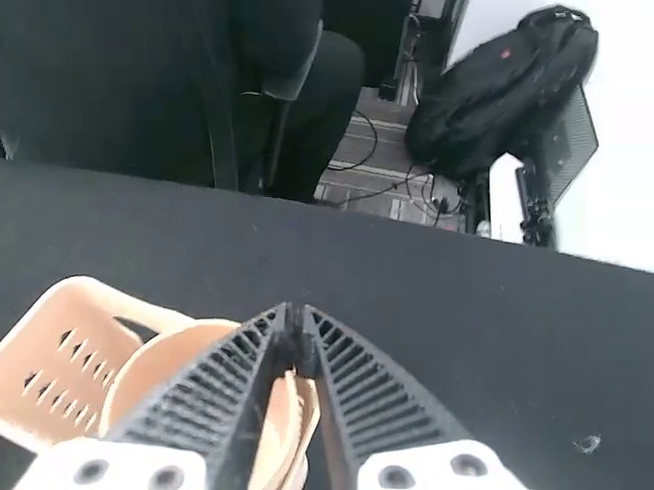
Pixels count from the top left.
* **farther object (point (x=584, y=429) | point (x=462, y=259)):** point (x=462, y=259)
* **farther object (point (x=90, y=129) | point (x=22, y=411)):** point (x=90, y=129)
* **farther object (point (x=201, y=226) | point (x=414, y=68)):** point (x=414, y=68)
* **point (x=82, y=20) depth:** 450 millimetres
* **point (x=22, y=411)–point (x=414, y=68) distance:** 1469 millimetres
